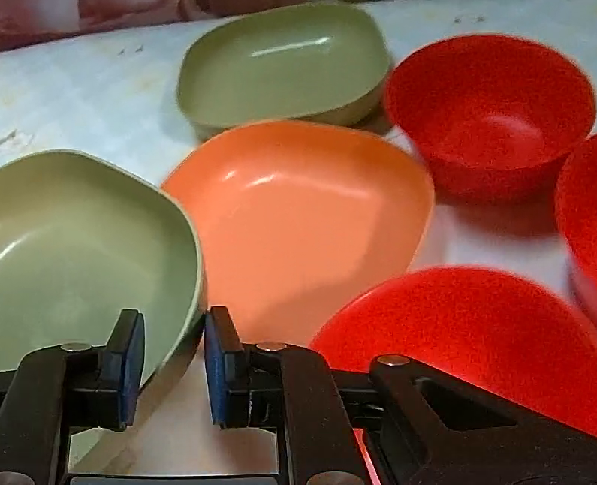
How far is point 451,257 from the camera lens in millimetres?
280

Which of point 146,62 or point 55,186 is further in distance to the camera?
point 146,62

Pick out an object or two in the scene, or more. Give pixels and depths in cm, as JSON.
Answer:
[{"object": "orange plate", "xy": [304, 205], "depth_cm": 30.8}]

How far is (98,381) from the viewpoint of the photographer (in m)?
0.091

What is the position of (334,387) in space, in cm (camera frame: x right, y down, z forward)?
(0.6, 2.3, 8.6)

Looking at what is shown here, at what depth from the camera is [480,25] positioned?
41.5cm

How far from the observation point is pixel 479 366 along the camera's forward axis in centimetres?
22.0

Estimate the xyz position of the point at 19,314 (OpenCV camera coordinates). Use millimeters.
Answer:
(-96, 27, 179)

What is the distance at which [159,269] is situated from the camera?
0.579ft

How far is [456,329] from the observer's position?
21.8 cm

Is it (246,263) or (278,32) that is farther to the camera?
(278,32)

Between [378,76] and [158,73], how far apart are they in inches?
7.92

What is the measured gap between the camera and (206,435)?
0.756 ft

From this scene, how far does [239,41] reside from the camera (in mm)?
420

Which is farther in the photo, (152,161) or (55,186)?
(152,161)

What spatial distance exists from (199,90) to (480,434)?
0.361m

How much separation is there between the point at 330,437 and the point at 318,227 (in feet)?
0.749

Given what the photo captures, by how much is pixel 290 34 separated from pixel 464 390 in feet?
1.254
